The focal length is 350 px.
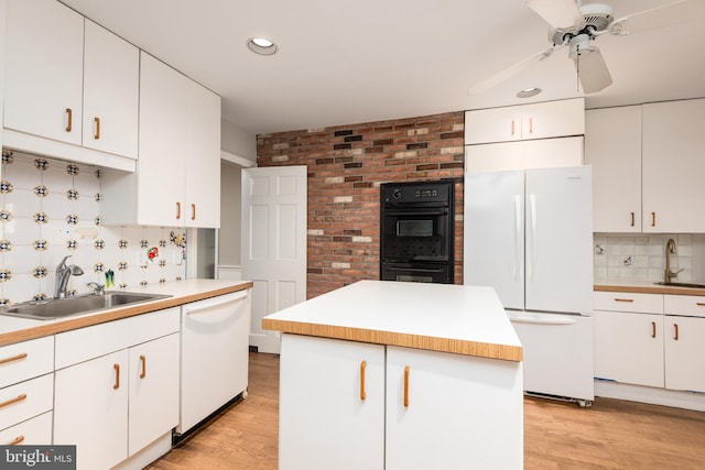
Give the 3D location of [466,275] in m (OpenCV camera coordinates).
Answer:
(0.99, 0.35, 3.01)

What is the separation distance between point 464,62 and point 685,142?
213 cm

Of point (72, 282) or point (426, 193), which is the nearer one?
point (72, 282)

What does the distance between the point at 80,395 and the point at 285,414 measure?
999mm

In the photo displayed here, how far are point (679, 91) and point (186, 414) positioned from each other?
428 cm

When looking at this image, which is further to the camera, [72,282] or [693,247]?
[693,247]

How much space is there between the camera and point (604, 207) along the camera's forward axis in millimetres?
3061

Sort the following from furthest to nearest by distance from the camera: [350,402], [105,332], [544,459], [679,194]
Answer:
[679,194] → [544,459] → [105,332] → [350,402]

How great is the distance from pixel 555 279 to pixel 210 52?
2.95 metres

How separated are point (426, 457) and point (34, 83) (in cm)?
225

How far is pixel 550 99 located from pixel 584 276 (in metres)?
1.50

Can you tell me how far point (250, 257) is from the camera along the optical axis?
3.90 metres

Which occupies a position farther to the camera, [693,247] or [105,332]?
[693,247]

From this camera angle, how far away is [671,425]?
8.04ft

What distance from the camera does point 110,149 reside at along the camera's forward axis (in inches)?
76.8

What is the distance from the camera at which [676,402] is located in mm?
2717

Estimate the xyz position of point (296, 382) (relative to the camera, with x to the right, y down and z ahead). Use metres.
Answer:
(-0.21, 0.55, 1.28)

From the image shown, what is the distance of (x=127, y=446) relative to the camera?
1759 mm

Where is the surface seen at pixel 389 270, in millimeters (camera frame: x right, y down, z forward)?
(369, 352, 3467)

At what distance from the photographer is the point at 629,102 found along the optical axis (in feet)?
9.72

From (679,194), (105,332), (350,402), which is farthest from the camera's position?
(679,194)

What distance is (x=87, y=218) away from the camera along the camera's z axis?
2.13 meters

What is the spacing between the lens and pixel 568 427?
2.39 metres
